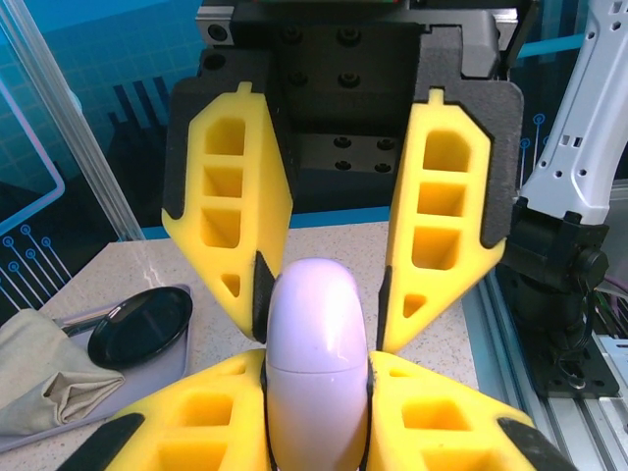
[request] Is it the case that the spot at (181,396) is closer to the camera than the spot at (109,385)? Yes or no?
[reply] Yes
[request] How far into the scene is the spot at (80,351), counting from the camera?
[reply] 526 millimeters from the camera.
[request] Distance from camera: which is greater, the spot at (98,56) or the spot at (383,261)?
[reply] Probably the spot at (98,56).
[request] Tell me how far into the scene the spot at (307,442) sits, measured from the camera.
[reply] Maybe 63 millimeters.
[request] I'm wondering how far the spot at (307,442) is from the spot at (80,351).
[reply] Around 578 millimeters, point to point.
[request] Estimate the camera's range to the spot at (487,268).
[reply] I'd say 89 millimeters.
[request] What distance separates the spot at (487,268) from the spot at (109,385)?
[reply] Roughly 513 millimeters.
